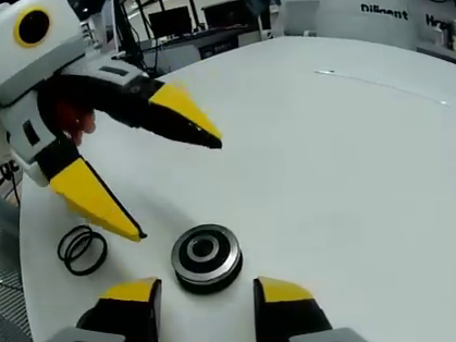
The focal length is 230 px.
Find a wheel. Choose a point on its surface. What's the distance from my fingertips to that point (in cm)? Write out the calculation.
Where the fingertips would meet: pixel (208, 276), depth ≈ 12.5 cm
Wheel: pixel (207, 257), depth ≈ 12.4 cm
Ahead = object depth - fingertip depth = 12.4 - 12.5 = -0.1 cm
Right of the fingertips ≈ -0.1 cm
Down from the fingertips ≈ -1.3 cm
Distance = sqrt(ahead^2 + right^2 + down^2) = sqrt((-0.1)^2 + (-0.1)^2 + (-1.3)^2) = 1.3 cm
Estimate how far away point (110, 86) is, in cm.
13.1
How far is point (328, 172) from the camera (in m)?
0.177
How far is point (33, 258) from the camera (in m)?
0.178
